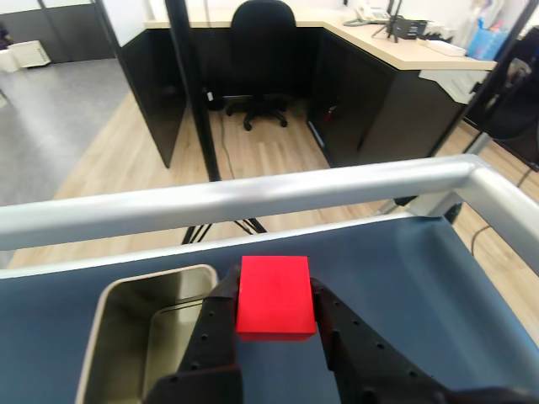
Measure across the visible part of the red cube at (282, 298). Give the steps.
True size ~ 4.0 cm
Edge pixels: (238, 298), (312, 298)
Size in the image = 312 - 238 = 74 px
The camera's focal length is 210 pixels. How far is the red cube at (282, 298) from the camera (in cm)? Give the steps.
Depth = focal length * true size / size in the image = 210 * 4.0 / 74 = 11.4 cm
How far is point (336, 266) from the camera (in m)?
0.25
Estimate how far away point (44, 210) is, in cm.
19.4
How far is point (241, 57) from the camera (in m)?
1.18
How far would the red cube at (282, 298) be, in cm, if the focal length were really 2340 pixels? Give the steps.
Depth = focal length * true size / size in the image = 2340 * 4.0 / 74 = 126.5 cm
